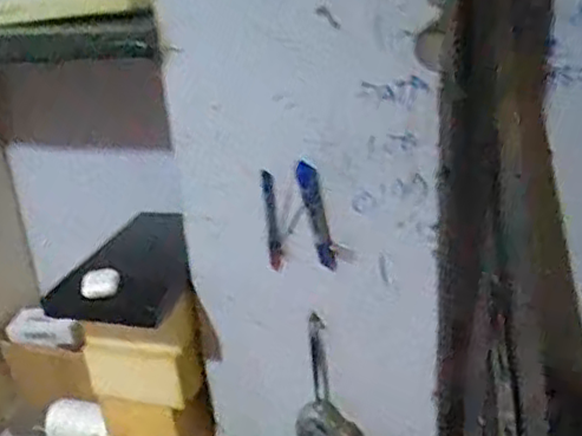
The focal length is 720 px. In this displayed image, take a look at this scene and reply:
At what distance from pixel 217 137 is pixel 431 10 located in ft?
0.92

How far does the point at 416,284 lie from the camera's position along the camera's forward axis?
2.957ft

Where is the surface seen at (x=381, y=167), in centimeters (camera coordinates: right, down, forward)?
(10.4, -5.8, 83.4)

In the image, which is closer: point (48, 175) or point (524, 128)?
point (524, 128)

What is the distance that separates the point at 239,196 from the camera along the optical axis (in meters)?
0.89

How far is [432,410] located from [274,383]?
217mm

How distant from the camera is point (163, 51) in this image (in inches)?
32.95

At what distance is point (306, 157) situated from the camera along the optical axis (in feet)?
2.83

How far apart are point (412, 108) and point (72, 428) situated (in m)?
0.72

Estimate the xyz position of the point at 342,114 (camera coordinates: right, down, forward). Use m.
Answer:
(0.059, -0.118, 0.823)

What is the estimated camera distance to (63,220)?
127.0 cm

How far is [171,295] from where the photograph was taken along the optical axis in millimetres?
979

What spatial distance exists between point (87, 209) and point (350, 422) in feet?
1.93

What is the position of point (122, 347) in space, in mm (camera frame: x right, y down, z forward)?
(-233, 180, 994)

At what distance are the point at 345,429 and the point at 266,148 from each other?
400mm

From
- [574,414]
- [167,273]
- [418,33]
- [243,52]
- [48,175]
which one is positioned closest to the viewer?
[418,33]

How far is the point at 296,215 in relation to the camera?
34.73 inches

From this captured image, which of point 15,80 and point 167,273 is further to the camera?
point 15,80

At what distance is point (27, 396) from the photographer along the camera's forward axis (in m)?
1.24

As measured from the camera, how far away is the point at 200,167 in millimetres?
895

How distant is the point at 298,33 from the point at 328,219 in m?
0.23

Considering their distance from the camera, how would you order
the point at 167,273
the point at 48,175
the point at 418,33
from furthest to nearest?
the point at 48,175 → the point at 167,273 → the point at 418,33

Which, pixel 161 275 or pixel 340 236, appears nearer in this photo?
pixel 340 236
